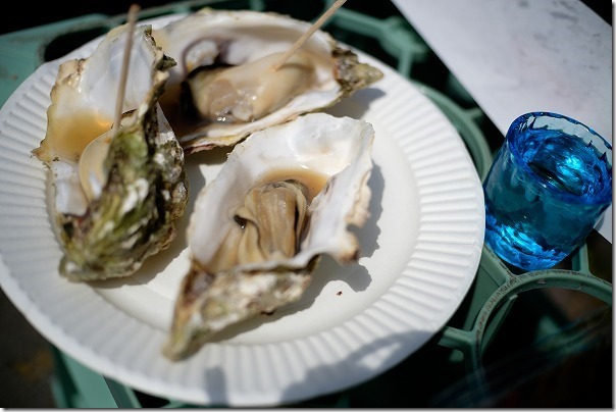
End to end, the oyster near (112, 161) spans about 4.1 inches.
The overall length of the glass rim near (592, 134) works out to 2.1 inches.
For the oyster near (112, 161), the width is 2.4 inches.
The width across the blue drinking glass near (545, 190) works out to 2.2 inches.
